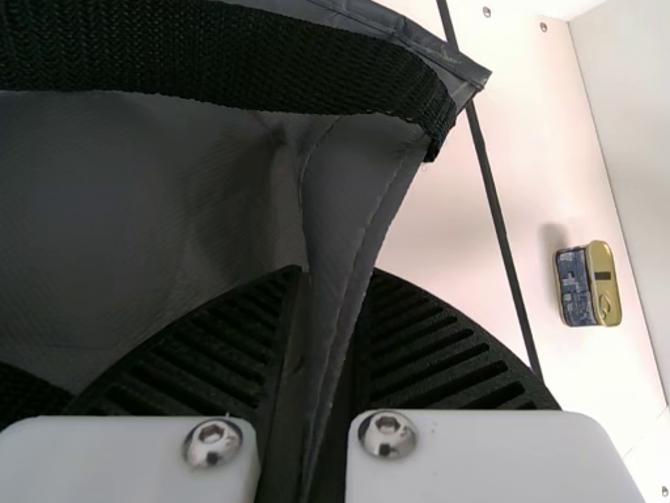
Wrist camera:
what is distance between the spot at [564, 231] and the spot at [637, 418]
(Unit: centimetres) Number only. 26.9
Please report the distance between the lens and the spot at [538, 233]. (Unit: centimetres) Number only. 58.3
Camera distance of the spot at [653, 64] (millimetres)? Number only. 658
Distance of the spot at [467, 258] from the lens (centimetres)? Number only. 50.0
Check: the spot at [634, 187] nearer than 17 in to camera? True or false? false
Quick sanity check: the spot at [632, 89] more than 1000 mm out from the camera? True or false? false
